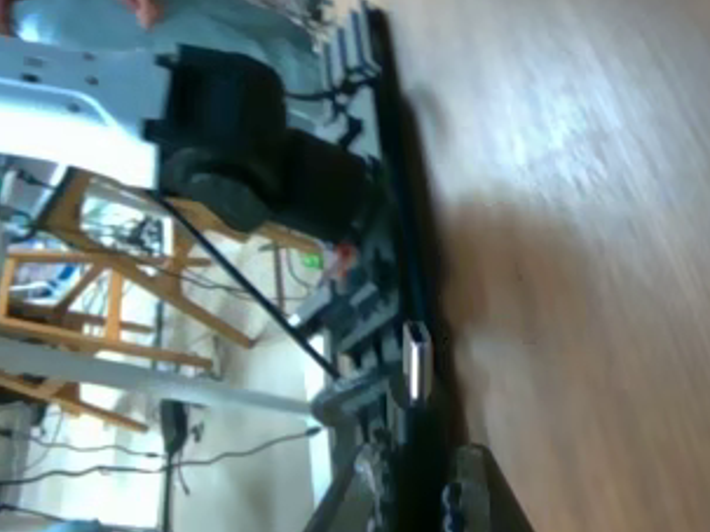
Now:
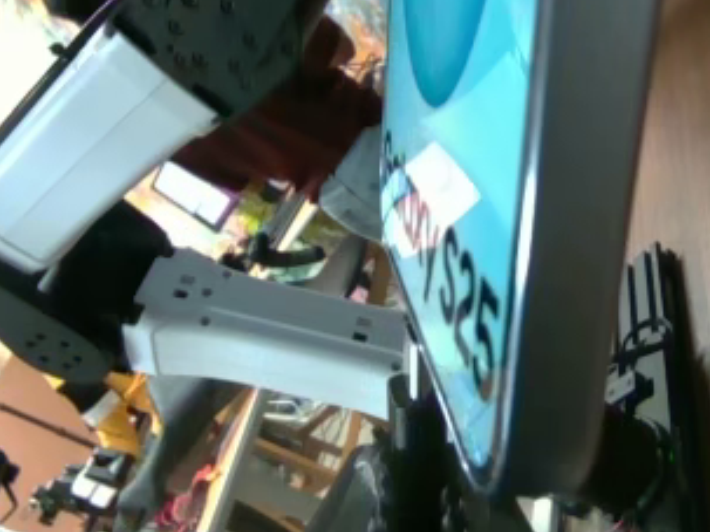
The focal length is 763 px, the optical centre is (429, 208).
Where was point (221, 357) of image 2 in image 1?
out of view
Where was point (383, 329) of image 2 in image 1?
[59, 68]
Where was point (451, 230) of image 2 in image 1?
out of view
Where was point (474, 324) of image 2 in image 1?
out of view
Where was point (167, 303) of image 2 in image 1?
out of view
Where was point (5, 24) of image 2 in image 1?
out of view
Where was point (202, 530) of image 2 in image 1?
out of view
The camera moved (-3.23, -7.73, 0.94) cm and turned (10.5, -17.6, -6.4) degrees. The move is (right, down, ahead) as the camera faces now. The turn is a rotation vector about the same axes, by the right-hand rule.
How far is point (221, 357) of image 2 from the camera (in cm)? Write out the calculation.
Same point in image 1: out of view, so can't triangulate
Estimated depth ≈ 42.3 cm
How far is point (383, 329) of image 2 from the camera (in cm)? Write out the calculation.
Same point in image 1: (59, 68)
Lens distortion: small
With the camera's turn undone = (59, 68) rotated by (-10.5, 17.6, 6.4) degrees = (330, 192)
Shift in y = 192 - 329 = -137 px
Pixels from centre = 192 - 208 = -16 px
Depth = (focal length * move down - pixels from centre * move ahead) / shift = (763 * (-7.73) - (-16) * 0.94) / (-137) = (-5897.99 - (-15.04)) / (-137) = -5882.95 / (-137) = 42.9 cm
